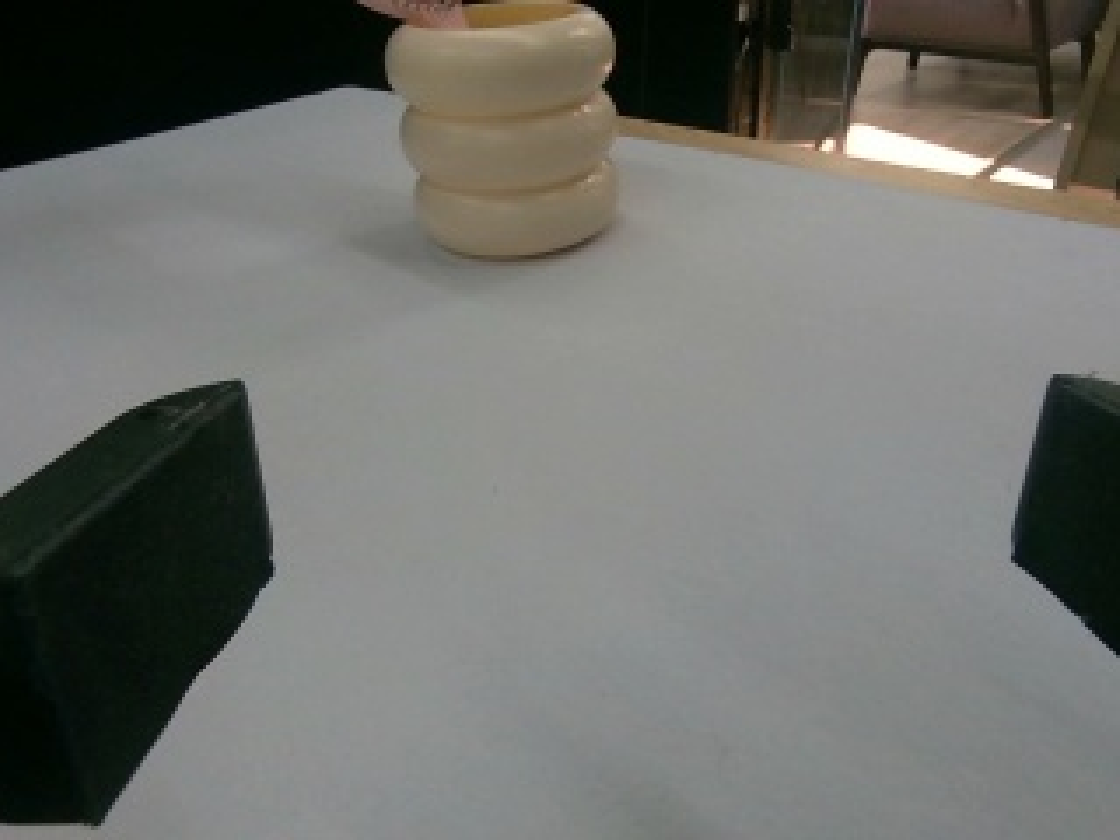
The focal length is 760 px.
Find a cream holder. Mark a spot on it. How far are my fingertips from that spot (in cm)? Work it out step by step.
Where the fingertips would meet: pixel (646, 464), depth ≈ 11.2 cm
Cream holder: pixel (512, 117), depth ≈ 32.4 cm
Ahead = object depth − fingertip depth = 32.4 − 11.2 = 21.2 cm
Right of the fingertips ≈ -4.0 cm
Down from the fingertips ≈ -13.6 cm
Straight-line distance = √(ahead² + right² + down²) = √(21.2² + (-4.0)² + (-13.6)²) = 25.5 cm
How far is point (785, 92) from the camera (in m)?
1.674
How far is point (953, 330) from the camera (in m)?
0.287
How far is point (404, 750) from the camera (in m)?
0.161
